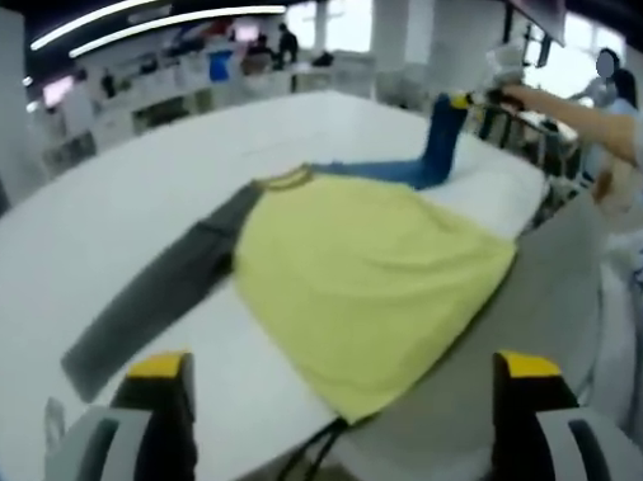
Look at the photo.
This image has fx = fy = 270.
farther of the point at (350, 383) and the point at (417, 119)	The point at (417, 119)
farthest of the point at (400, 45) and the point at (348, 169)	The point at (400, 45)
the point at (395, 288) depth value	317 mm
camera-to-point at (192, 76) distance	1916 mm
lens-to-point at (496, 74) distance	342 mm
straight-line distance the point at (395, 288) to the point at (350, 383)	134 mm
